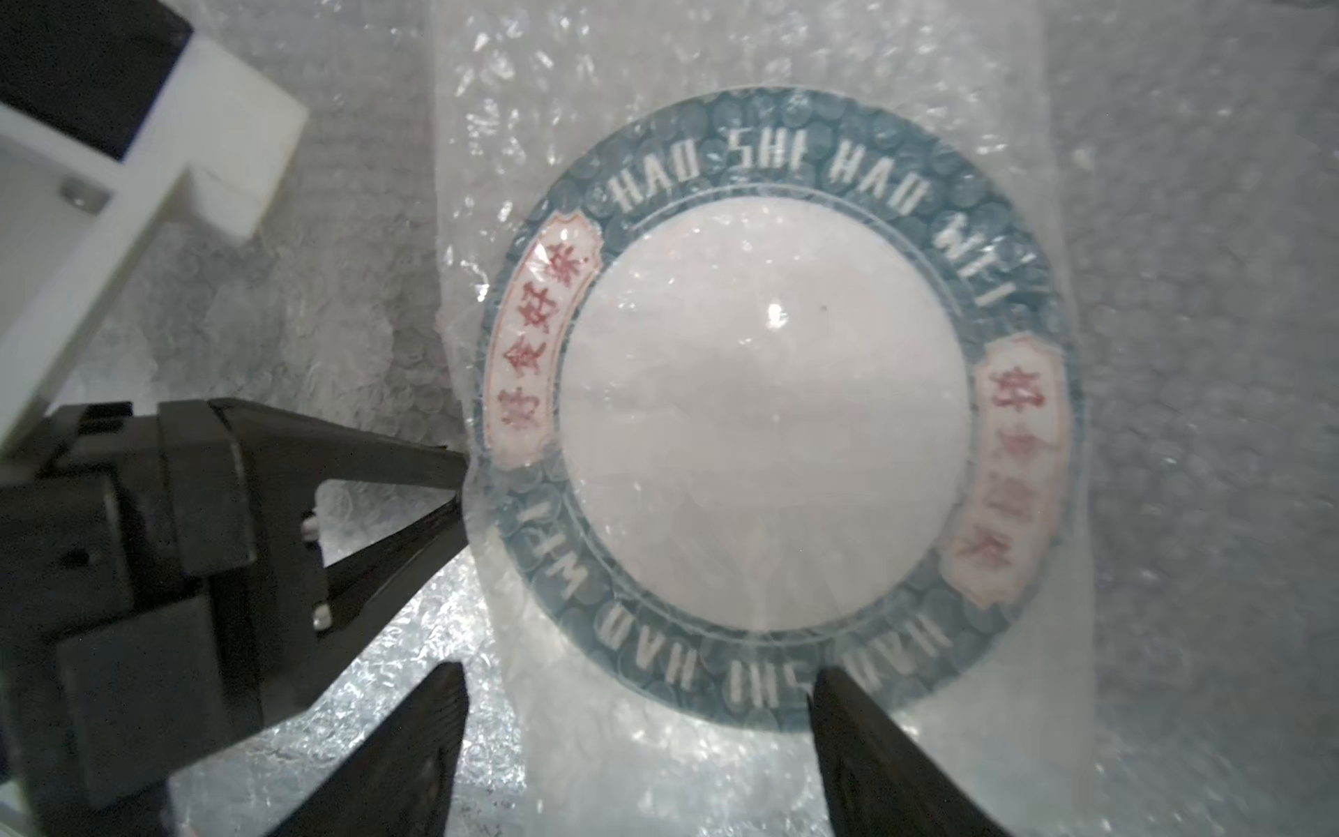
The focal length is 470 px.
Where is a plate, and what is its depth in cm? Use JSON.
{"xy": [778, 405], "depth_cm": 15.3}
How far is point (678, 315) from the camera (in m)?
0.154
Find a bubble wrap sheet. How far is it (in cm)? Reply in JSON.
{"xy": [1192, 88], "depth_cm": 15.2}
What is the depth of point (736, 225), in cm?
15.4
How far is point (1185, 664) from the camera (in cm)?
15.0
